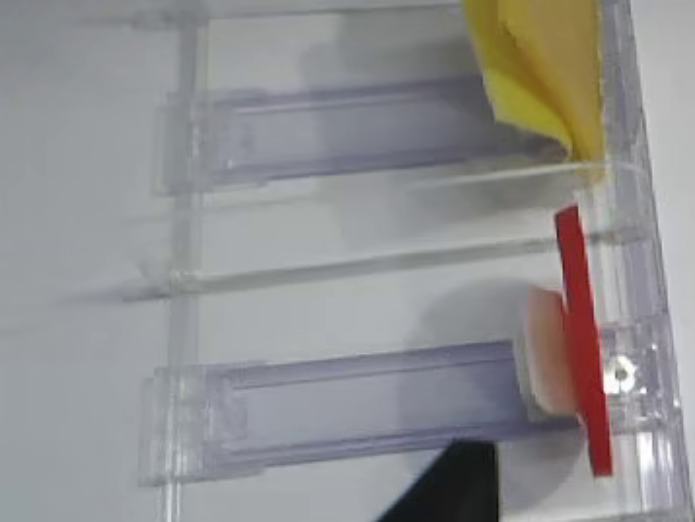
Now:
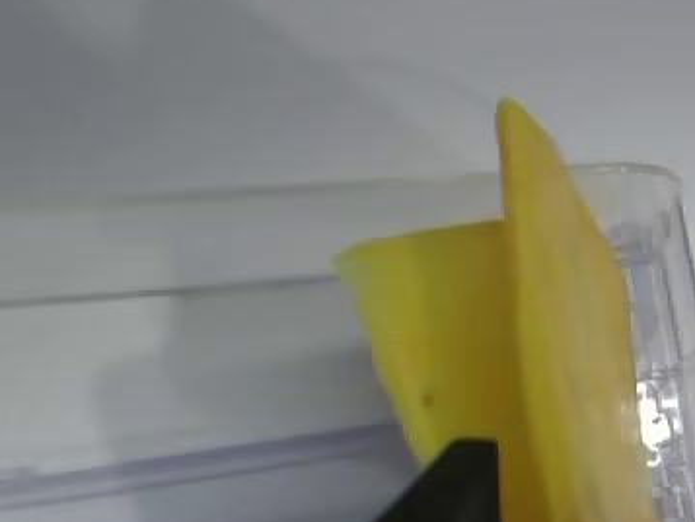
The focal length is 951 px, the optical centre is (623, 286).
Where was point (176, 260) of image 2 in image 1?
[347, 0]
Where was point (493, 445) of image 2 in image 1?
on the gripper
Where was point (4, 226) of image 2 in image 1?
out of view
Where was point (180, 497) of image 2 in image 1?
[343, 119]
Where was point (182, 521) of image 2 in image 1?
[343, 131]
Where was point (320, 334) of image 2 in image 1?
[423, 40]
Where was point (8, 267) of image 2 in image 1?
[260, 2]
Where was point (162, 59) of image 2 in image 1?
out of view
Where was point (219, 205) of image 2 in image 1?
out of view
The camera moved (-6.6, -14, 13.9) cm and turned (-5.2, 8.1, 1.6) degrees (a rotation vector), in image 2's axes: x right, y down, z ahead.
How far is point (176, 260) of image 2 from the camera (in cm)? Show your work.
Match in image 1: (347, 0)
Lens distortion: small
Corrected for the turn = (347, 0) rotated by (5.2, -8.1, -1.6) degrees = (172, -106)
Parallax in y = -106 - 260 = -366 px
Pixels from centre = -106 - 286 = -392 px
Depth = (focal length × move down - pixels from centre × move ahead) / parallax = (951 × (-14) - (-392) × 13.9) / (-366) = (-13314 - (-5448.8)) / (-366) = -7865.2 / (-366) = 21.5 cm
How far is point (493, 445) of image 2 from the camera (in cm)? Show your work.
Match in image 1: it moves with the camera, so can't triangulate
Depth by eye ≈ 11.5 cm
